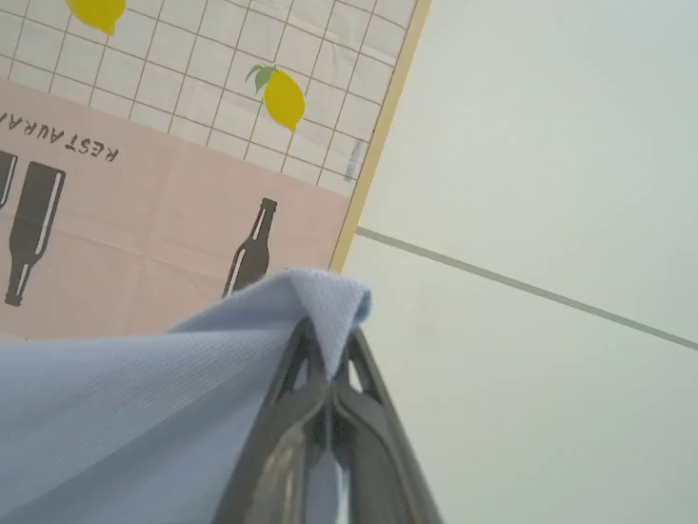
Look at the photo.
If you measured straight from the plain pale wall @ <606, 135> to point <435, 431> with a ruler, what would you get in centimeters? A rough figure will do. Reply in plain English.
62 cm or so.
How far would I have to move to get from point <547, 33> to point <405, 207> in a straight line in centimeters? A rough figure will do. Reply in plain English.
My estimate is 38 cm.
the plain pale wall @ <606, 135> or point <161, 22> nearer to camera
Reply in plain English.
Point <161, 22>, I think.
